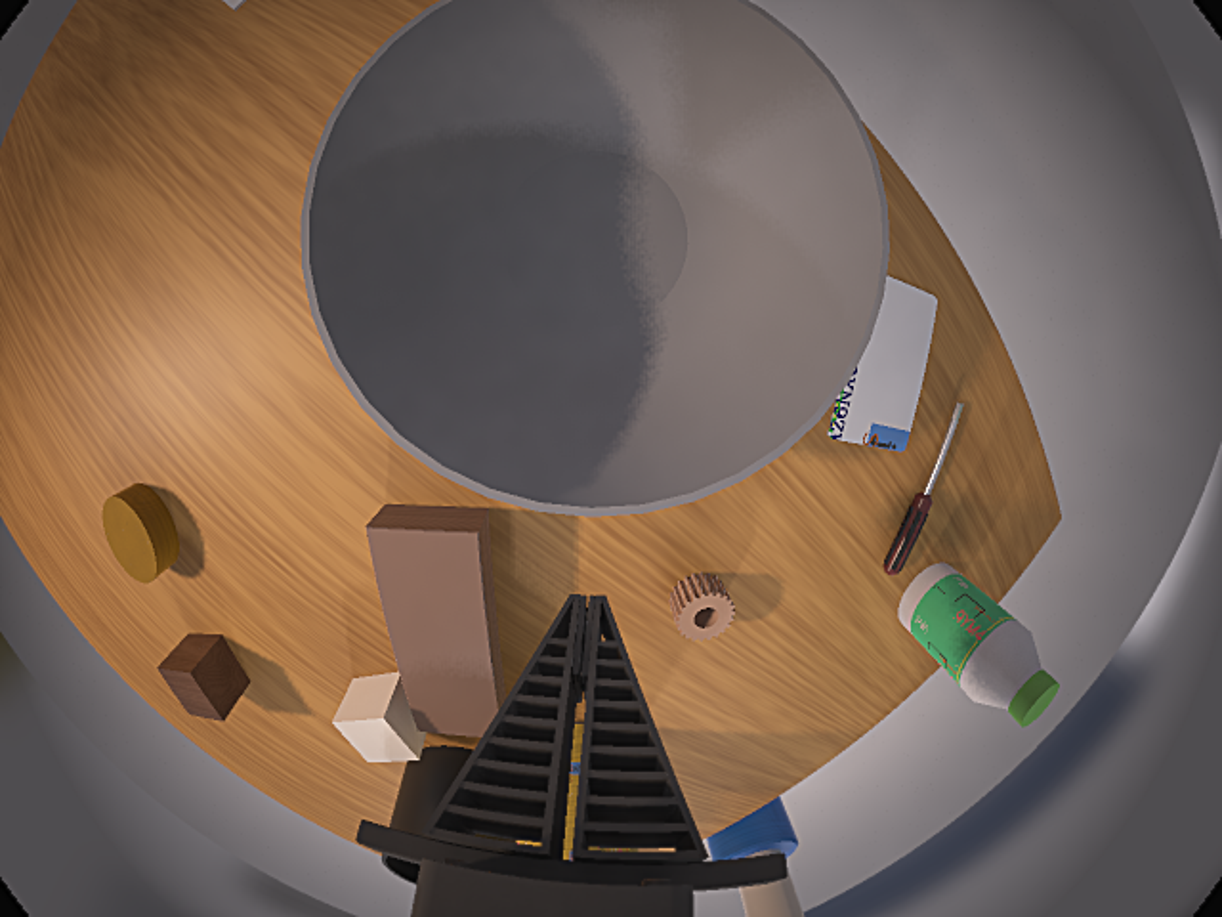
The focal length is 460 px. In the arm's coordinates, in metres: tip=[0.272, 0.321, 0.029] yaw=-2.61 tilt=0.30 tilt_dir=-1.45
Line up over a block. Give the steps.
Block: at (440, 612)
Where the gripper would land: (581, 498)
Error right in the picture ≈ -0.067 m
Error up in the picture ≈ -0.044 m
Picture right, in the arm's axes = (cos(yaw), sin(yaw)) = (cos(-2.61), sin(-2.61)) = (-0.862, -0.507)
Picture up, in the arm's axes = (-sin(yaw), cos(yaw)) = (0.507, -0.862)
Move = error right · picture right + error up · picture up = -0.067 · (-0.862, -0.507) + (-0.044) · (0.507, -0.862) = (0.035, 0.072) m
New position = tip + move = (0.272, 0.321) + (0.035, 0.072) = (0.307, 0.393) m
Length of the move = √(0.035² + 0.072²) = 0.080 m
Lined up already (within 0.02 m)? 0.080 ≥ 0.02, so no
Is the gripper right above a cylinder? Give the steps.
Cylinder: at (140, 532)
Where the gripper would land: (581, 498)
Error right in the picture ≈ -0.266 m
Error up in the picture ≈ -0.013 m
Picture right, in the arm's axes = (cos(yaw), sin(yaw)) = (cos(-2.61), sin(-2.61)) = (-0.862, -0.507)
Picture up, in the arm's axes = (-sin(yaw), cos(yaw)) = (0.507, -0.862)
Move = error right · picture right + error up · picture up = -0.266 · (-0.862, -0.507) + (-0.013) · (0.507, -0.862) = (0.223, 0.146) m
New position = tip + move = (0.272, 0.321) + (0.223, 0.146) = (0.495, 0.467) m
Length of the move = √(0.223² + 0.146²) = 0.267 m
Lined up (within 0.02 m)? 0.267 ≥ 0.02, so no
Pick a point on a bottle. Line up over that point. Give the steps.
Bottle: at (976, 642)
Where the gripper would land: (581, 498)
Error right in the picture ≈ 0.206 m
Error up in the picture ≈ -0.068 m
Picture right, in the arm's axes = (cos(yaw), sin(yaw)) = (cos(-2.61), sin(-2.61)) = (-0.862, -0.507)
Picture up, in the arm's axes = (-sin(yaw), cos(yaw)) = (0.507, -0.862)
Move = error right · picture right + error up · picture up = 0.206 · (-0.862, -0.507) + (-0.068) · (0.507, -0.862) = (-0.212, -0.046) m
New position = tip + move = (0.272, 0.321) + (-0.212, -0.046) = (0.060, 0.275) m
Length of the move = √((-0.212)² + (-0.046)²) = 0.217 m
Lined up already (within 0.02 m)? 0.217 ≥ 0.02, so no
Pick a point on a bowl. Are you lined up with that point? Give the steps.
Bowl: at (594, 247)
Where the gripper would land: (581, 498)
Error right in the picture ≈ 0.005 m
Error up in the picture ≈ 0.109 m
Picture right, in the arm's axes = (cos(yaw), sin(yaw)) = (cos(-2.61), sin(-2.61)) = (-0.862, -0.507)
Picture up, in the arm's axes = (-sin(yaw), cos(yaw)) = (0.507, -0.862)
Move = error right · picture right + error up · picture up = 0.005 · (-0.862, -0.507) + 0.109 · (0.507, -0.862) = (0.051, -0.096) m
New position = tip + move = (0.272, 0.321) + (0.051, -0.096) = (0.323, 0.225) m
Length of the move = √(0.051² + (-0.096)²) = 0.109 m
Lined up (within 0.02 m)? 0.109 ≥ 0.02, so no
